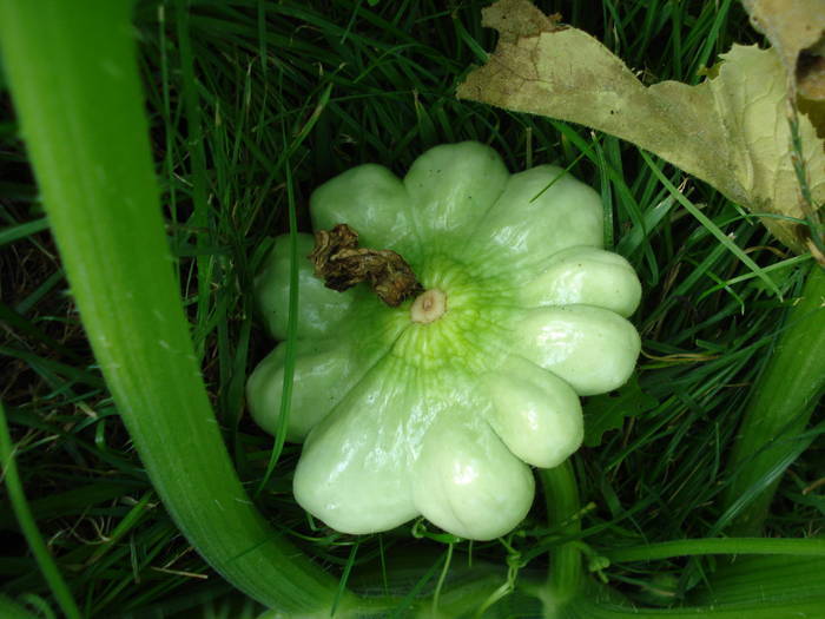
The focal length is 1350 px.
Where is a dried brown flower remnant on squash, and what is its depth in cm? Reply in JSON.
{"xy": [362, 265], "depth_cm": 47.3}
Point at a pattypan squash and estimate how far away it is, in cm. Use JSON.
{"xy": [446, 343], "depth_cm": 47.6}
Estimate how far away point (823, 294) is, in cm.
49.6
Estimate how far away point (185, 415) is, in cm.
41.3
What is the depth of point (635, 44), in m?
0.525
